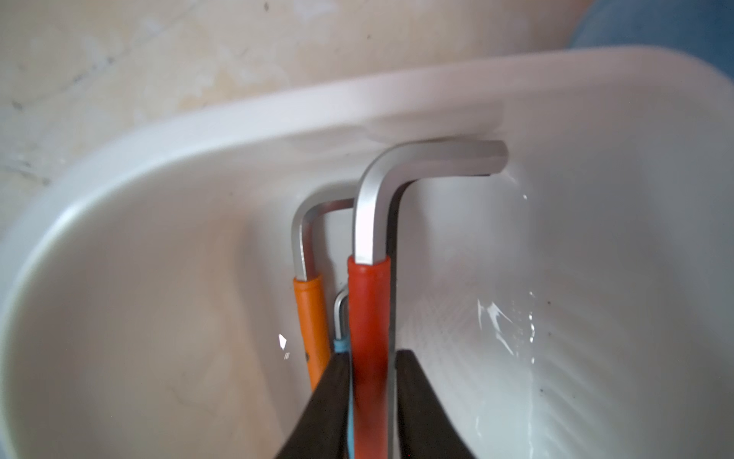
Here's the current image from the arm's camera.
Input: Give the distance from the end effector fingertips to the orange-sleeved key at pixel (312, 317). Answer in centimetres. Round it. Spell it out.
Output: three centimetres
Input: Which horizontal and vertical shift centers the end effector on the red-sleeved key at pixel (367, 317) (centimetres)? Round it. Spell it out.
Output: left: zero centimetres, up: three centimetres
